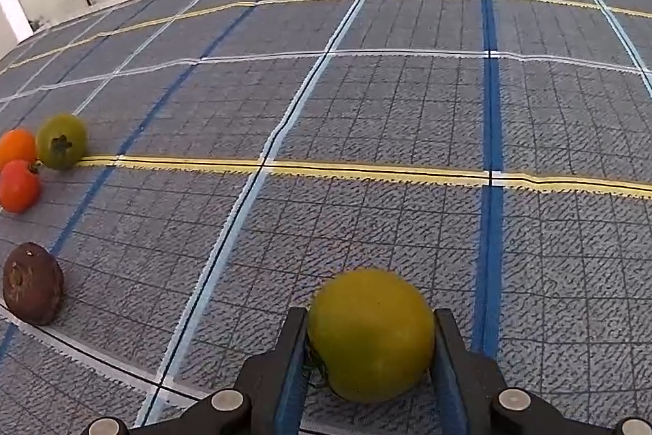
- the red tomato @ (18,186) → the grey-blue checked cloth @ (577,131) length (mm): 323
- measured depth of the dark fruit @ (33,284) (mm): 141
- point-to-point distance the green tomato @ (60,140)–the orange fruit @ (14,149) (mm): 63
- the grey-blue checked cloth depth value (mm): 188
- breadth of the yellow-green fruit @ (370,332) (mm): 34
